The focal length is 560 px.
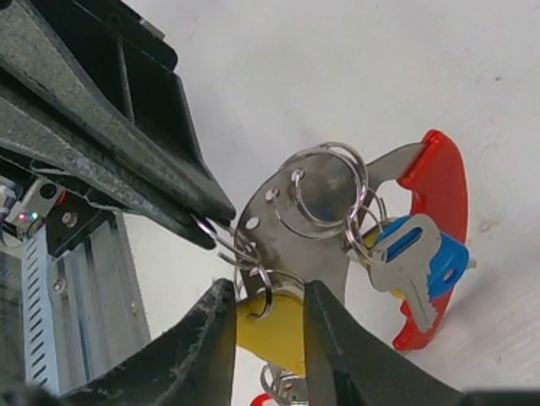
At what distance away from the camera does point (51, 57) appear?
0.142 metres

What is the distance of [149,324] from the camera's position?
363 millimetres

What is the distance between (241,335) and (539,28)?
0.230m

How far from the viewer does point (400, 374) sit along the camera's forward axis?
0.274 ft

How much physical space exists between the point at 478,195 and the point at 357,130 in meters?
0.089

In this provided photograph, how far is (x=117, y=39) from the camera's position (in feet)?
0.603

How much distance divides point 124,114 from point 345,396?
0.109 metres

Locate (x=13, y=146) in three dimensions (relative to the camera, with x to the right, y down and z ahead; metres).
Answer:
(-0.065, -0.014, 0.143)

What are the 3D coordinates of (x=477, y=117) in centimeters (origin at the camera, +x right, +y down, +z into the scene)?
(10.5, -4.3, 28.6)

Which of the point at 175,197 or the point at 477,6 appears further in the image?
the point at 477,6

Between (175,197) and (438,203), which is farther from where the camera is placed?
(438,203)

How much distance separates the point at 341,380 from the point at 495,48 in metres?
0.266

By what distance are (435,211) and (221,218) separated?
7.0cm

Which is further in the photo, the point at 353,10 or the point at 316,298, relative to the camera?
the point at 353,10

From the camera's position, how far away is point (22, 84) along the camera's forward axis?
144mm

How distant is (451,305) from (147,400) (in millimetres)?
205

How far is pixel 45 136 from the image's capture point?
0.141 m

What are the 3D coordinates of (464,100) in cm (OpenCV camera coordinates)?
(10.2, -5.4, 29.5)

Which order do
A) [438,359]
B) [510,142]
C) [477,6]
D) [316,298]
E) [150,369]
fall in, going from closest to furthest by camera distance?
[150,369], [316,298], [438,359], [510,142], [477,6]

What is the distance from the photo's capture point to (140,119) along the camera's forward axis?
0.573 feet

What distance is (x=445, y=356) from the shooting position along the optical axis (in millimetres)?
241

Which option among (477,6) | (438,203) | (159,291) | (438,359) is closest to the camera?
(438,203)

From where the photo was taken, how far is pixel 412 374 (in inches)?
3.31
